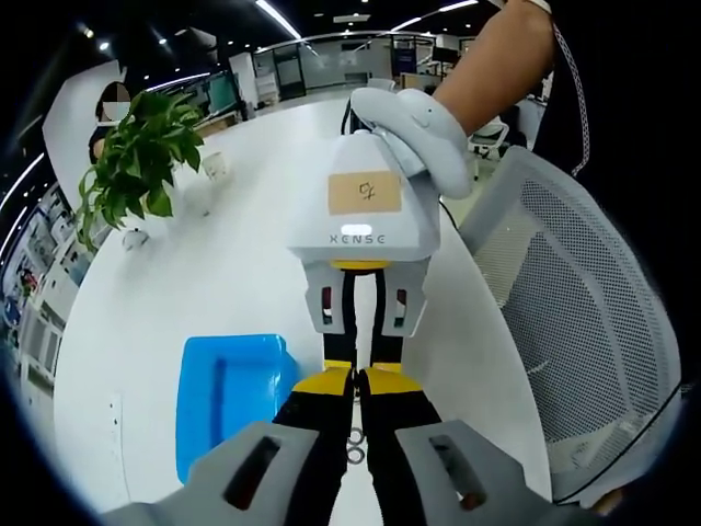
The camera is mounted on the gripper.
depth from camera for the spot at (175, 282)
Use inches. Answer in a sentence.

Relative to the camera, the spot at (175, 282) sits at a depth of 12.7 in.

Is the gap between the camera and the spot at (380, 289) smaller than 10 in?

yes

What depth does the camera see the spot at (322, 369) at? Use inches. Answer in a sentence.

The depth of the spot at (322, 369) is 8.7 in.

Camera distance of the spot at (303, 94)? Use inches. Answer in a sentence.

Along the camera's viewing axis, the spot at (303, 94) is 184.2 in out.

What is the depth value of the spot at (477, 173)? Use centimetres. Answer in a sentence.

The camera sees the spot at (477, 173) at a depth of 182.4 cm.

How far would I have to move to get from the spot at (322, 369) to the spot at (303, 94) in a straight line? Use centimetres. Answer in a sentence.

The spot at (322, 369) and the spot at (303, 94) are 642.2 cm apart.

